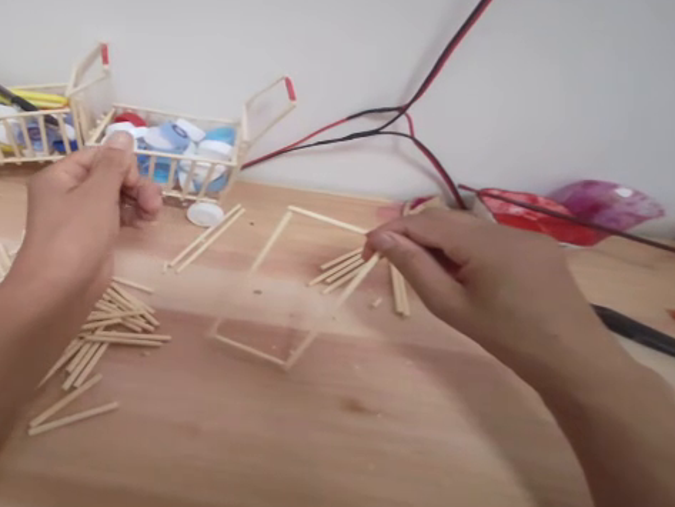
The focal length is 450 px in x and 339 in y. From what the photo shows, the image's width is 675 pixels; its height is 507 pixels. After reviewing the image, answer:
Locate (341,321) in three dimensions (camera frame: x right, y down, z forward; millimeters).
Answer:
(0, 67, 387)

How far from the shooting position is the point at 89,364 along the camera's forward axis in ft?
0.891

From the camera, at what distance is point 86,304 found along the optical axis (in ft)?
0.686

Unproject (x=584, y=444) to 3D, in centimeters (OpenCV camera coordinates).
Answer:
(10.0, 11.1, 28.7)

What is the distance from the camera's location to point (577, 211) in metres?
0.551

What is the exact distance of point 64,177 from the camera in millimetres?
213

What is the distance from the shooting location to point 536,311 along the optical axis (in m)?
0.270

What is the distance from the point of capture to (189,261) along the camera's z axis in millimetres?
367

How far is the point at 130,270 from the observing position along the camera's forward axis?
33.5cm

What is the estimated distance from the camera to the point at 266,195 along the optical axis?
1.644 ft

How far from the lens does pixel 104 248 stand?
0.671 ft

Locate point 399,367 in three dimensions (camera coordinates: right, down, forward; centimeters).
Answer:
(3.5, 10.2, 37.6)
